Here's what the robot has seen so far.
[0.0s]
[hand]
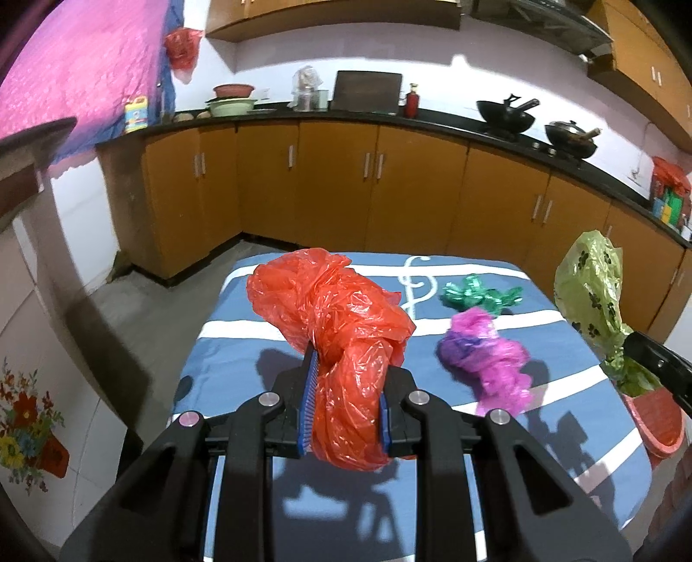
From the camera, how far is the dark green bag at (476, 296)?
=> 34cm
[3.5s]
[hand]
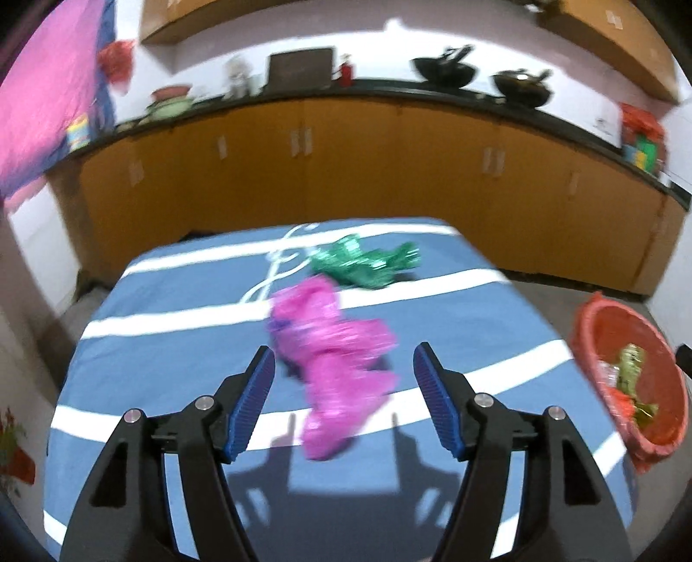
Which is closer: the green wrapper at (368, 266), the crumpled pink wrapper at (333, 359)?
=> the crumpled pink wrapper
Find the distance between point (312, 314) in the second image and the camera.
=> 19cm
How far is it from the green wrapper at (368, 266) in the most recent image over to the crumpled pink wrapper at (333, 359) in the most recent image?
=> 14cm
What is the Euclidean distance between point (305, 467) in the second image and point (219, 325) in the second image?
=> 16cm
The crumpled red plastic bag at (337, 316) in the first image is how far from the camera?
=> 10cm
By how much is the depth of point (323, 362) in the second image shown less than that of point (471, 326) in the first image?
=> 10cm
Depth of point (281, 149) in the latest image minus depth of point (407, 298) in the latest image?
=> 73cm
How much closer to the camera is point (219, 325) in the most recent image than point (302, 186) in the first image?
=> 98cm
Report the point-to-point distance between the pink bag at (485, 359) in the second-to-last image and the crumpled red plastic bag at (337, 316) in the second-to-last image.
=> 20cm
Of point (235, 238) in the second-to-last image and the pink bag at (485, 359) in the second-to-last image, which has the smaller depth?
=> the pink bag at (485, 359) in the second-to-last image
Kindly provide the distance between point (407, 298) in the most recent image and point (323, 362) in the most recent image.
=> 15cm
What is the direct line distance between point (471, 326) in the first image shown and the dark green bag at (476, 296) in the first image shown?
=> 10cm
